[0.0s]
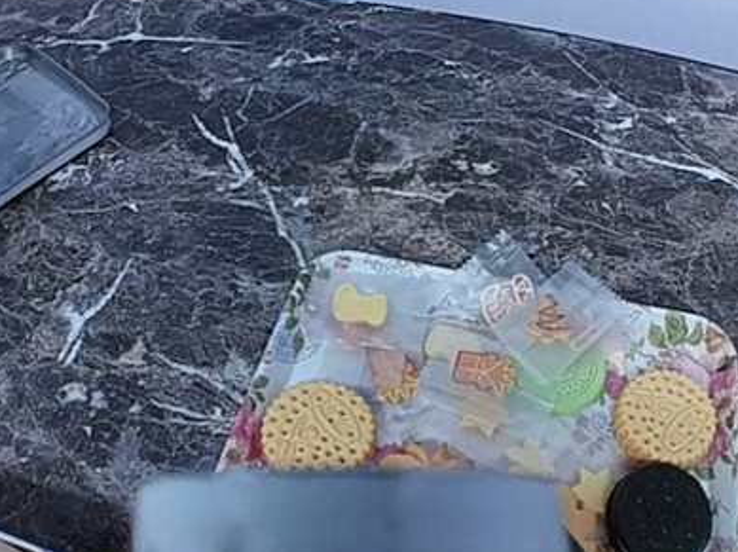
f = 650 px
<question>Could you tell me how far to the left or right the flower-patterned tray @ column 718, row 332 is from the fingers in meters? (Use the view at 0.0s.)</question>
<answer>0.152 meters right.</answer>
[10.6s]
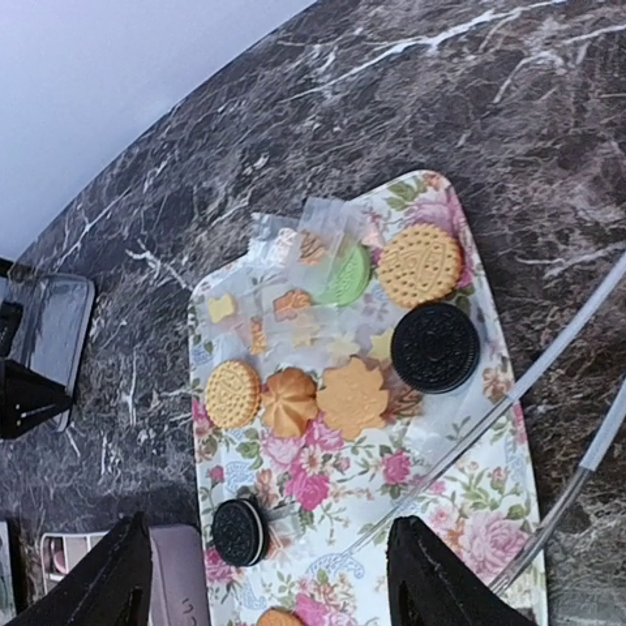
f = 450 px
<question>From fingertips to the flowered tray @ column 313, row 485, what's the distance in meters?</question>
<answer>0.165 meters.</answer>
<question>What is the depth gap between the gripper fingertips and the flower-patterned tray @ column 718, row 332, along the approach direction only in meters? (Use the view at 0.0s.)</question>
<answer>0.170 meters.</answer>
